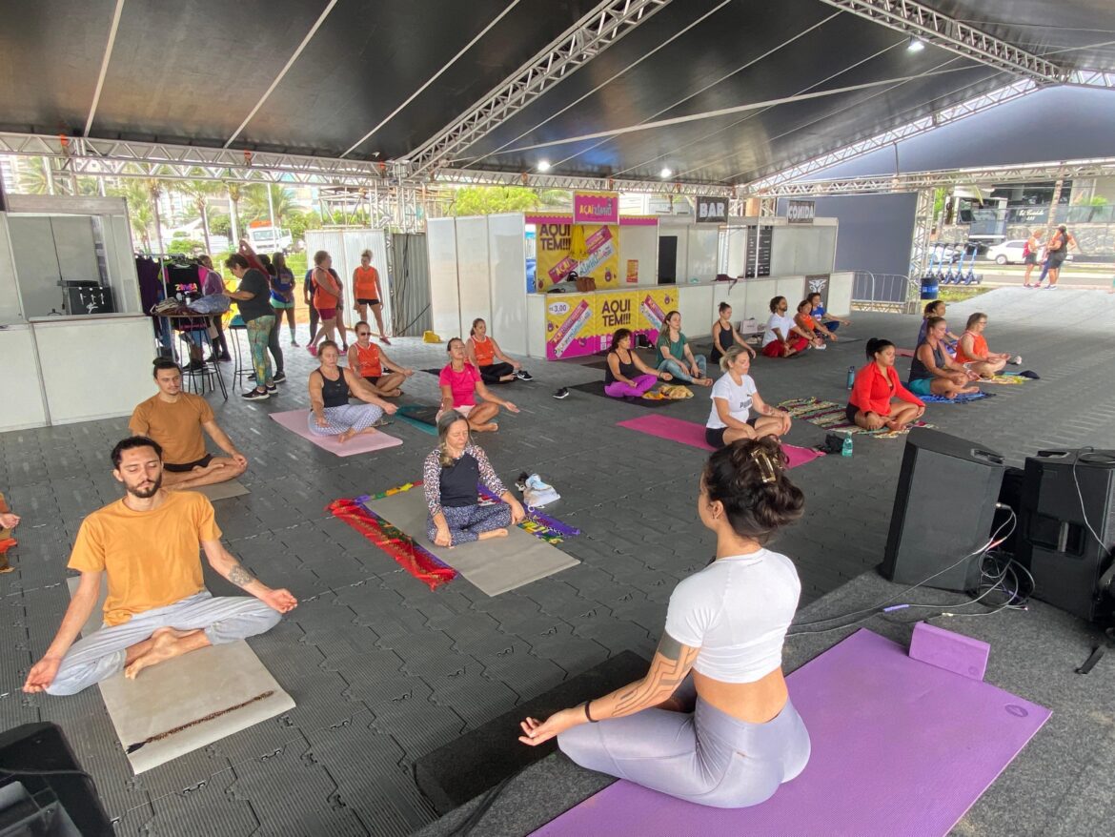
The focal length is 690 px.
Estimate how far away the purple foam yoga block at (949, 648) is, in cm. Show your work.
Edge pixels: (911, 638), (987, 663)
Actual span ≈ 33.5 cm
Span in the image = √((987 - 911)² + (663 - 638)²) = 80 px
Distance = focal length · actual span / span in the image = 690 · 33.5 / 80 = 288.9 cm
